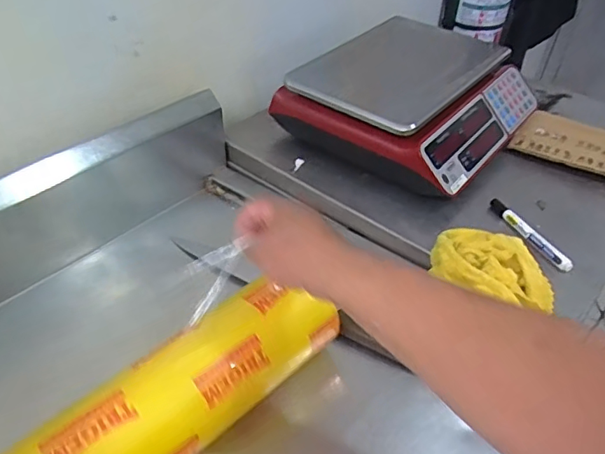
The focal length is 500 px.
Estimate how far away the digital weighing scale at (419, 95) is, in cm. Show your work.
Edge pixels: (294, 68), (490, 159)
Actual size across the line of sight: about 35.3 cm
Apparent size = sqrt((490 - 294)^2 + (159 - 68)^2) = 216 px
Distance = focal length * actual size / apparent size = 500 * 35.3 / 216 = 81.7 cm
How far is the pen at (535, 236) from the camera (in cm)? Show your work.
Edge pixels: (490, 201), (571, 270)
Actual size across the line of sight: about 14.1 cm
Apparent size = sqrt((571 - 490)^2 + (270 - 201)^2) = 106 px
Distance = focal length * actual size / apparent size = 500 * 14.1 / 106 = 66.5 cm
